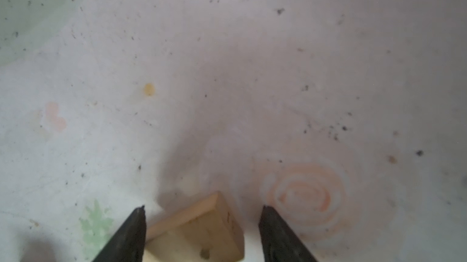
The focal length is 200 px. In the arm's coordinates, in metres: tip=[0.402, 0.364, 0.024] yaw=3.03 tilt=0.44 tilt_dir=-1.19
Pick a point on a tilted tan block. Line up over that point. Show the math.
Tilted tan block: at (201, 237)
Where the gripper would land: (201, 219)
Offset right in the image ≈ 0.001 m
Offset up in the image ≈ -0.004 m
Image right, in the arm's axes = (cos(yaw), sin(yaw)) = (cos(3.03), sin(3.03)) = (-0.994, 0.111)
Image up, in the arm's axes = (-sin(yaw), cos(yaw)) = (-0.111, -0.994)
Move = offset right · image right + offset up · image up = 0.001 · (-0.994, 0.111) + (-0.004) · (-0.111, -0.994) = (-0.001, 0.004) m
Target = tip + move = (0.402, 0.364) + (-0.001, 0.004) = (0.401, 0.368) m
Length of the move = √((-0.001)² + 0.004²) = 0.004 m
Lined up already (within 0.02 m)? 0.004 < 0.02, so yes
